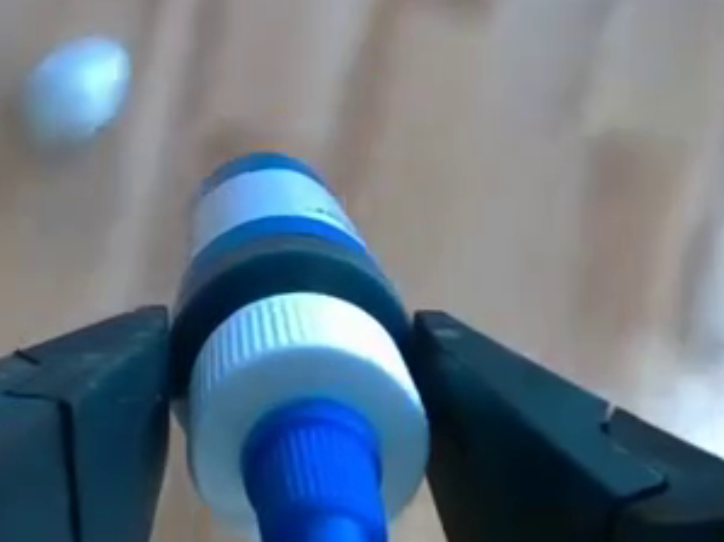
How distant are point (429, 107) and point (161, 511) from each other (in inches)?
5.19

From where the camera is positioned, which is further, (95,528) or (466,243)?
(466,243)

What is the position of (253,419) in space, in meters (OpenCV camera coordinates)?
(-0.012, 0.016, 0.086)

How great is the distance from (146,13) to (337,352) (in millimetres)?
135

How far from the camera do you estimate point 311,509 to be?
0.075 meters

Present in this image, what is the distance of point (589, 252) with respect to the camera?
0.846 feet

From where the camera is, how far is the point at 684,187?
27.5 cm

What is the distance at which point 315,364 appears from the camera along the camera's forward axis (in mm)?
85

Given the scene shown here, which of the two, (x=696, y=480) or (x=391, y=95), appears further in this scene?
(x=391, y=95)

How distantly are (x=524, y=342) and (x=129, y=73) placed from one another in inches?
5.51

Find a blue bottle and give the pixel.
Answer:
[272, 291]

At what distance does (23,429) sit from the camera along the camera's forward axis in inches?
2.28

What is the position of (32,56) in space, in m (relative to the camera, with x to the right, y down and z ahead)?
(-0.078, -0.051, 0.174)

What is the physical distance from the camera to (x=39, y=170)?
0.580 feet

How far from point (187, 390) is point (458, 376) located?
0.103 feet

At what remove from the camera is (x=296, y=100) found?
0.681ft

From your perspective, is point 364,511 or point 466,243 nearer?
point 364,511

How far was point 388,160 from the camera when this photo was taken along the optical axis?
0.222 meters
